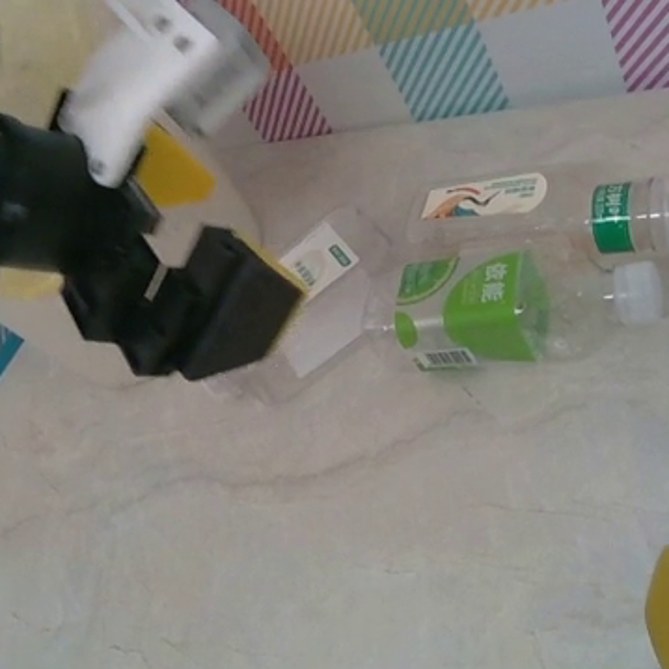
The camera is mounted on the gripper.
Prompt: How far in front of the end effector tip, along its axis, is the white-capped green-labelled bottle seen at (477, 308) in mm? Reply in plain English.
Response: The white-capped green-labelled bottle seen at (477, 308) is 291 mm ahead.

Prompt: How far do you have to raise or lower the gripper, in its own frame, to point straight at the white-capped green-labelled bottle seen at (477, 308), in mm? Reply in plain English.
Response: In the tool frame, the vertical correction needed to align with the white-capped green-labelled bottle seen at (477, 308) is 102 mm down.

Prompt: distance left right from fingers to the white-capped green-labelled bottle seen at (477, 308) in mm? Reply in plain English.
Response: 111 mm right, roughly.

